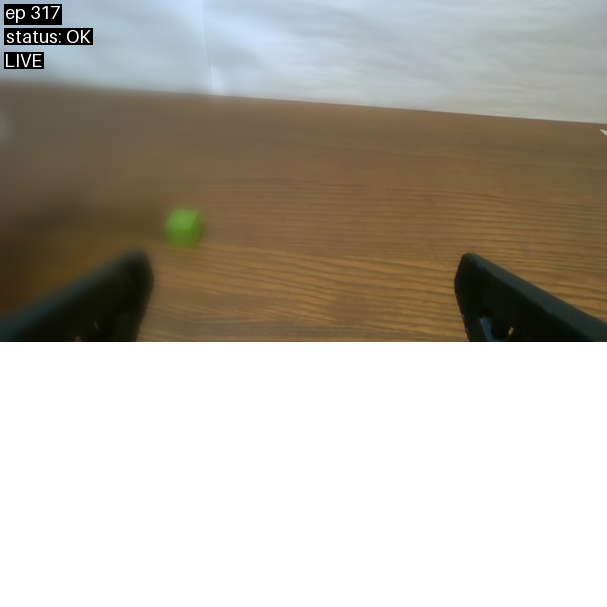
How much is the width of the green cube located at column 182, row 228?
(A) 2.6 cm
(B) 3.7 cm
(B) 3.7 cm
